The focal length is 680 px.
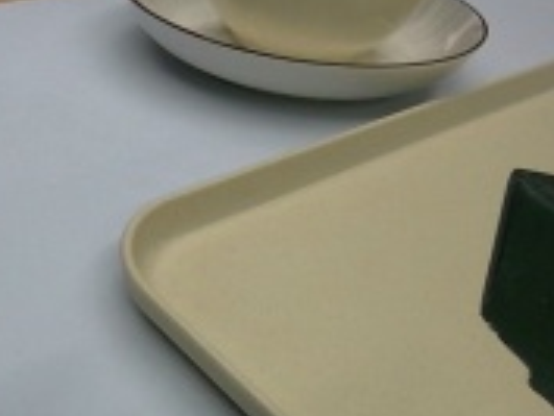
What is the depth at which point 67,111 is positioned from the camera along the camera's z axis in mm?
278

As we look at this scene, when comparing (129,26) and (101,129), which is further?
(129,26)

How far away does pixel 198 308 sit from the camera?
7.35 inches

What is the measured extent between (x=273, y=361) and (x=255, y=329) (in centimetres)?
1.2

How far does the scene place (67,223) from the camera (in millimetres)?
212

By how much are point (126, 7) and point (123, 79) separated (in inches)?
4.30

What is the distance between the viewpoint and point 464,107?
12.53 inches

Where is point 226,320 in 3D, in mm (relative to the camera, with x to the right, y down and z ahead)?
(-14, 31, 184)

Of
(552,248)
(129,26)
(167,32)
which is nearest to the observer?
(552,248)

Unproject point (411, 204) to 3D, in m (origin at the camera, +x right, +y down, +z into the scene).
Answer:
(0.047, -0.001, 0.255)

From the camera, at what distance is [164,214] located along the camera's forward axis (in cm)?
20.7

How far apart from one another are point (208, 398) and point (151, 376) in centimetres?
1.5

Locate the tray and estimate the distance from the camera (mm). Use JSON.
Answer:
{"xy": [446, 254], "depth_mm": 232}

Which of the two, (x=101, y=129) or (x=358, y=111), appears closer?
(x=101, y=129)

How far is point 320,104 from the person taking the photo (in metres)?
0.323

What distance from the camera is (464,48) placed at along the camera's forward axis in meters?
0.347

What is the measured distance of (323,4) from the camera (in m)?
0.301

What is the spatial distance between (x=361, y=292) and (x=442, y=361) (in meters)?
0.031
